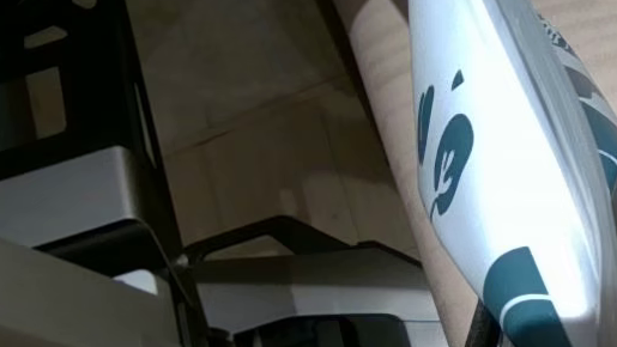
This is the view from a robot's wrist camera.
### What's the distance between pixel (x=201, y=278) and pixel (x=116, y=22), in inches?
18.0 in

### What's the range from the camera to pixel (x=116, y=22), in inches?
23.9 in

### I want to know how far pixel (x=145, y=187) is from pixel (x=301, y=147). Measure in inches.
31.2 in

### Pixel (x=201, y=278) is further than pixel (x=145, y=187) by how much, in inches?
17.6 in

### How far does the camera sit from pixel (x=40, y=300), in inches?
15.2 in

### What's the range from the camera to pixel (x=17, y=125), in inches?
23.8 in

